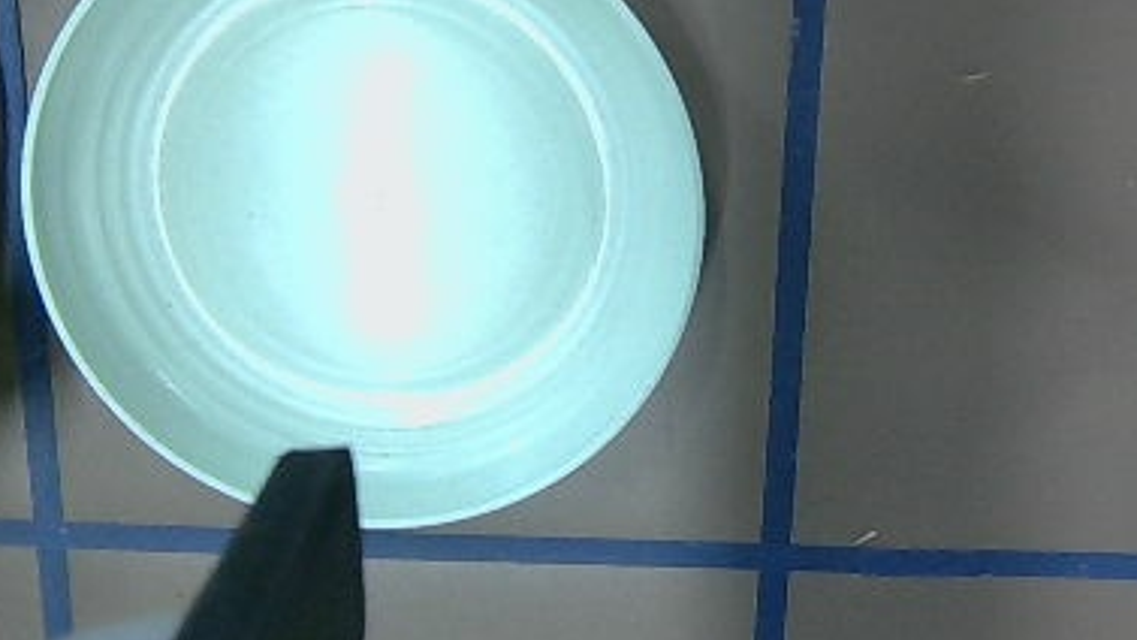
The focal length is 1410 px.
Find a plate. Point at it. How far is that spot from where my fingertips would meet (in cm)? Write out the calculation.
Where the fingertips would meet: at (780, 477), depth ≈ 15.9 cm
Plate: at (363, 167), depth ≈ 42.3 cm
Ahead = object depth − fingertip depth = 42.3 − 15.9 = 26.4 cm
Right of the fingertips ≈ -10.6 cm
Down from the fingertips ≈ -2.9 cm
Straight-line distance = √(ahead² + right² + down²) = √(26.4² + (-10.6)² + (-2.9)²) = 28.6 cm
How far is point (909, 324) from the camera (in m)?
0.444
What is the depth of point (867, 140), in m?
0.428
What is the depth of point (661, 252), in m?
0.418
